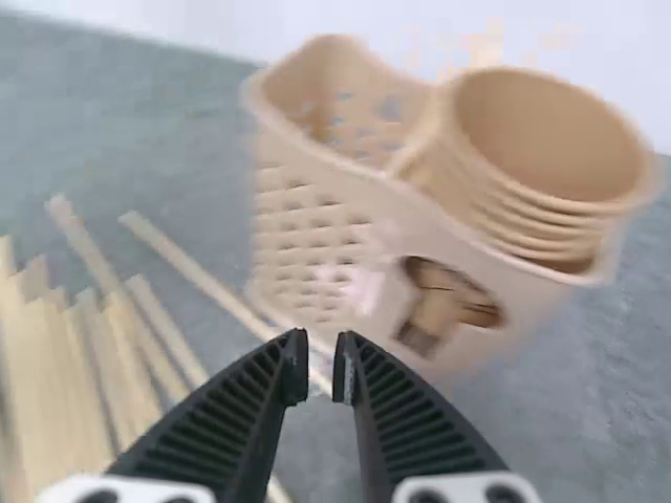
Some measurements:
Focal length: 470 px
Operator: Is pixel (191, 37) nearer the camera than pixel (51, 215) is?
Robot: No.
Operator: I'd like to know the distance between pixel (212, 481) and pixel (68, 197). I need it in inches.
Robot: 12.2
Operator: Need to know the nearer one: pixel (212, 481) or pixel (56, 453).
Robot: pixel (212, 481)
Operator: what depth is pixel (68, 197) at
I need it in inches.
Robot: 13.1
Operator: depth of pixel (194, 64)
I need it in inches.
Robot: 16.9
